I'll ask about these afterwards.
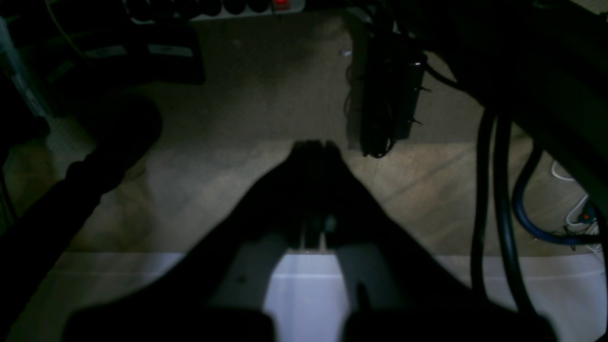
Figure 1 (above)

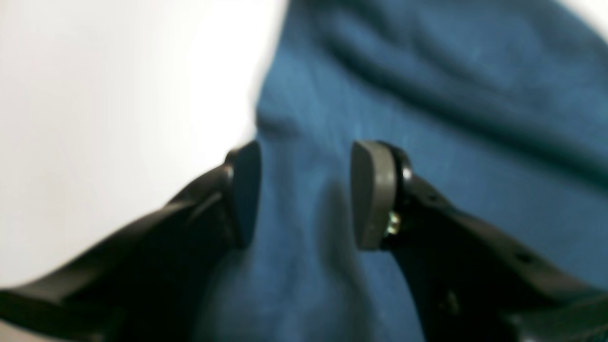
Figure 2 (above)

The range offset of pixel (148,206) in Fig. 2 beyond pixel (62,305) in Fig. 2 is 11.7cm.
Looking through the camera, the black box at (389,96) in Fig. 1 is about 54.7cm away.
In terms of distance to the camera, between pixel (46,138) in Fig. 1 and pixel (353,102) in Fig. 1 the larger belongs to pixel (46,138) in Fig. 1.
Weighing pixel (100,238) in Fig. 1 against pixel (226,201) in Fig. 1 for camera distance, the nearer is pixel (226,201) in Fig. 1.
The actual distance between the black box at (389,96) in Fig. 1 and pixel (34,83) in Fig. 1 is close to 82.8cm.
